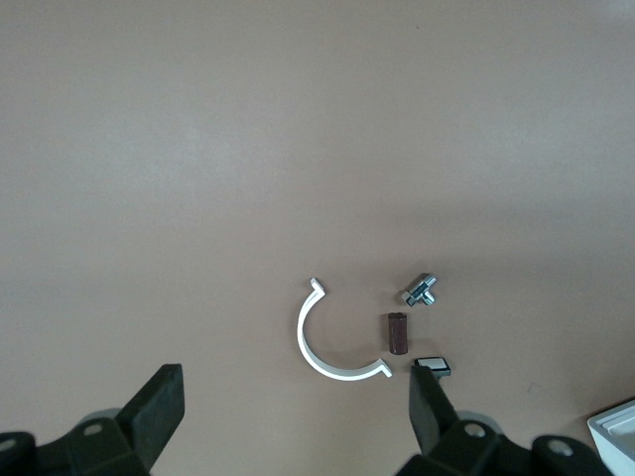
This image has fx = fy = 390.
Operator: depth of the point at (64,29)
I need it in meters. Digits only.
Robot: 0.548
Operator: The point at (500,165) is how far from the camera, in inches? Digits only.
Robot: 23.0
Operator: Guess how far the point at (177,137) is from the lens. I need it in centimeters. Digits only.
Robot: 57.2
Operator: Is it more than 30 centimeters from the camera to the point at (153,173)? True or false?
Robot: True
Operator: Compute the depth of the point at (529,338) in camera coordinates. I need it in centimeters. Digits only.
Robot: 62.8
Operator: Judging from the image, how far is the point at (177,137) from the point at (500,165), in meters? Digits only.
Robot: 0.491
